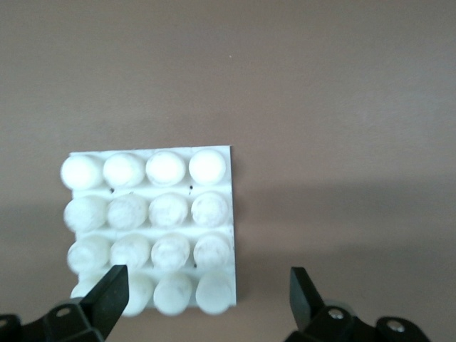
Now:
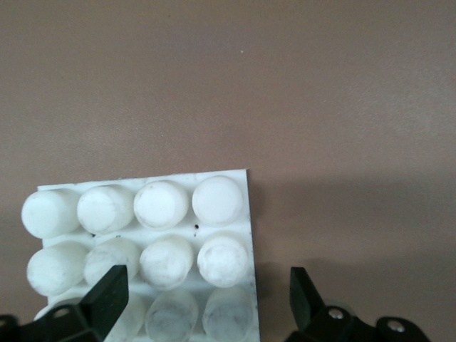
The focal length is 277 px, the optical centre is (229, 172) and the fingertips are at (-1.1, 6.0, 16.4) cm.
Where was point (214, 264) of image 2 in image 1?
[203, 212]
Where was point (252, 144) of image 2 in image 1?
[235, 127]
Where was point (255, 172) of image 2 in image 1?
[237, 148]
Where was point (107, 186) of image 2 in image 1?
[125, 153]
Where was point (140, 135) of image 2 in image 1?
[150, 116]
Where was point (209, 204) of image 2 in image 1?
[201, 168]
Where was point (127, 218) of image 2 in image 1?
[140, 177]
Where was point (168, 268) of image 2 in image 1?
[170, 214]
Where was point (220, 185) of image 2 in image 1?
[210, 155]
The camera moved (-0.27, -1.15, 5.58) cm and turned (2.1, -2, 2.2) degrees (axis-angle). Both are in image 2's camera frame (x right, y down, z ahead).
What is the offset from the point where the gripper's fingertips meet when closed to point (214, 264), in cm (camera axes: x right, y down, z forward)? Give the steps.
Same point in image 1: (203, 212)
Lens distortion: small
With the camera's turn undone = (203, 212) rotated by (-2.1, 2, -2.2) degrees = (214, 223)
Disparity in y = 223 - 264 = -41 px
Pixels from centre = 223 - 172 = 51 px
Depth = (focal length × move down - pixels from centre × move ahead) / disparity = (277 × (-1.15) - 51 × 5.58) / (-41) = (-318.55 - 284.58) / (-41) = -603.13 / (-41) = 14.7 cm
Right of the camera = (x - centre x) × depth / focal length = (214 - 229) × 14.7 / 277 = -0.8 cm
Down from the camera = (y - centre y) × depth / focal length = (264 - 172) × 14.7 / 277 = 4.9 cm
From the fingertips = (right, down, depth) - fingertips = (-0.8, 4.9, 14.7) - (-1.1, 6.0, 16.4) = (0.3, -1.1, -1.7) cm
Would closing now pinch that exact spot? maybe
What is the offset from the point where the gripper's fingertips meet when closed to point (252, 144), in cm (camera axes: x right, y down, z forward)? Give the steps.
Same point in image 1: (235, 127)
Lens distortion: small
With the camera's turn undone = (235, 127) rotated by (-2.1, 2, -2.2) degrees = (243, 137)
Disparity in x = 243 - 252 = -9 px, too small to triangulate
Estimated depth ≈ 16.4 cm
Right of the camera = (x - centre x) × depth / focal length = (252 - 229) × 16.4 / 277 = 1.4 cm
Down from the camera = (y - centre y) × depth / focal length = (144 - 172) × 16.4 / 277 = -1.7 cm
From the fingertips = (right, down, depth) - fingertips = (1.4, -1.7, 16.4) - (-1.1, 6.0, 16.4) = (2.5, -7.7, 0.0) cm
Would closing now pinch that exact spot? no
